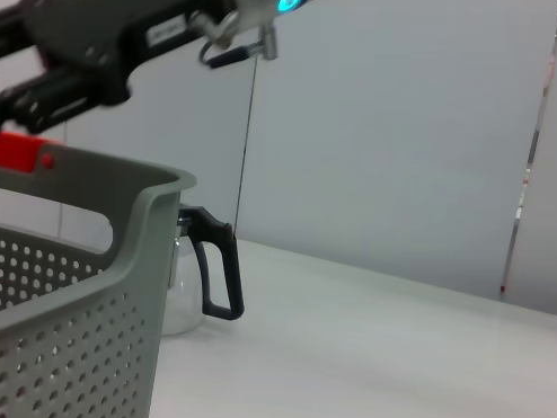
Along the camera's viewing axis, point (x=275, y=322) is 28.2 inches out.
Looking at point (x=555, y=80) and point (x=457, y=396), the one further back is point (x=555, y=80).
Measured from the camera, point (x=214, y=365) is 23.5 inches away.
The distance separating point (x=188, y=281) and point (x=275, y=322) is roughly 4.1 inches.
